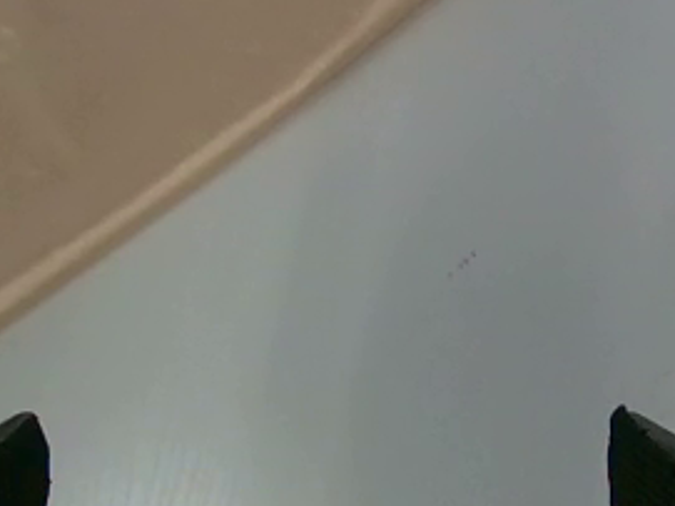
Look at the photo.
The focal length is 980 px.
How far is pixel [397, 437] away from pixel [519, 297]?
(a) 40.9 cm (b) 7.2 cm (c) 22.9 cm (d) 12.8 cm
(b) 7.2 cm
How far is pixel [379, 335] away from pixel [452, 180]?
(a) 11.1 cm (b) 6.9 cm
(b) 6.9 cm
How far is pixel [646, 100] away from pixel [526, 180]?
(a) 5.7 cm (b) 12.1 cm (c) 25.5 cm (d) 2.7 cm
(a) 5.7 cm
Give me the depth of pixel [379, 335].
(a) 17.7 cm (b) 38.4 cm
(b) 38.4 cm
